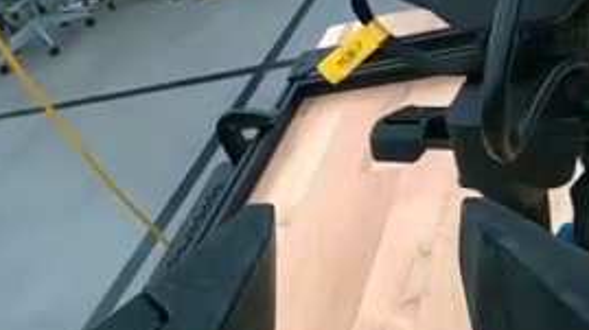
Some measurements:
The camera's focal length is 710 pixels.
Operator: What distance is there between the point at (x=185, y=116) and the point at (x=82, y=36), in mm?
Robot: 1797 mm
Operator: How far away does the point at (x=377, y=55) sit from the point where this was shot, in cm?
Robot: 81 cm
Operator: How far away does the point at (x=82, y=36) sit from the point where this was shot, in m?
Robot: 4.33 m
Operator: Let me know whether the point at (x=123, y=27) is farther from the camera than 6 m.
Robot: no
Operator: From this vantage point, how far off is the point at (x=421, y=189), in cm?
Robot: 62 cm
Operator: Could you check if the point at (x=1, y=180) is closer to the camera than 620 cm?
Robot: yes
